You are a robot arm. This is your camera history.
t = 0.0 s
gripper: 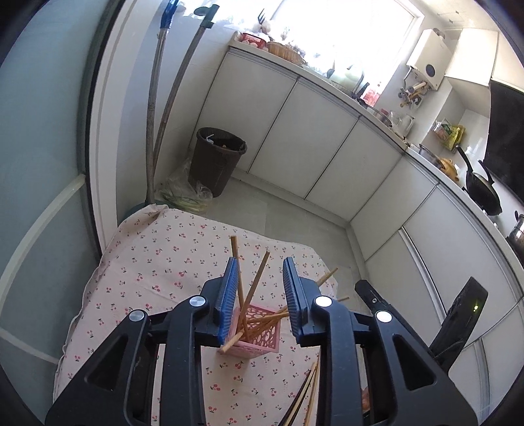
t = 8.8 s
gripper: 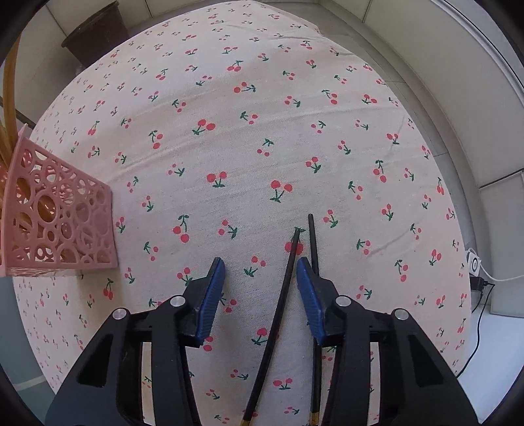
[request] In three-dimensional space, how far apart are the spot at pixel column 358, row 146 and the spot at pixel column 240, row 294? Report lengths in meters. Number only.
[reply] 0.137
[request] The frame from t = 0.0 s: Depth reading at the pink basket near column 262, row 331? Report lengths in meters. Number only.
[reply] 0.295
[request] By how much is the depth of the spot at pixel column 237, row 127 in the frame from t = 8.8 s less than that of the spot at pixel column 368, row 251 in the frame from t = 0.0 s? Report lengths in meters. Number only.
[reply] 0.952
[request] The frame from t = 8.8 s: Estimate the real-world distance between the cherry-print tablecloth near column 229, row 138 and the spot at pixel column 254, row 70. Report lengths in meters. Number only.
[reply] 0.072
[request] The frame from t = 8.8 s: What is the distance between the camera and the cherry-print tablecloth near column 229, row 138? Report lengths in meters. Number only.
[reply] 0.138
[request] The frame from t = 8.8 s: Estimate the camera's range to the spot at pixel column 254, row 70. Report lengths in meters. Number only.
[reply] 0.145
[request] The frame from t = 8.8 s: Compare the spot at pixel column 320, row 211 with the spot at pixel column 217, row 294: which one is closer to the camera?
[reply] spot at pixel column 217, row 294
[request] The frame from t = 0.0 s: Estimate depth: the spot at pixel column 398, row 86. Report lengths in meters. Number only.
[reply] 1.161
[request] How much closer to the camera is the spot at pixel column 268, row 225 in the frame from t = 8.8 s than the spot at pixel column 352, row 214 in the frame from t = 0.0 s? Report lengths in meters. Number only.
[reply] 1.224
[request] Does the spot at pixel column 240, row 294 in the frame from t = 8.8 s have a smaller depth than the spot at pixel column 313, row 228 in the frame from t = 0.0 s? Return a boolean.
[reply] True
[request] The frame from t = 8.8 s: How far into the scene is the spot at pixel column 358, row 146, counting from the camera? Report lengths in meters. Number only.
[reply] 0.139
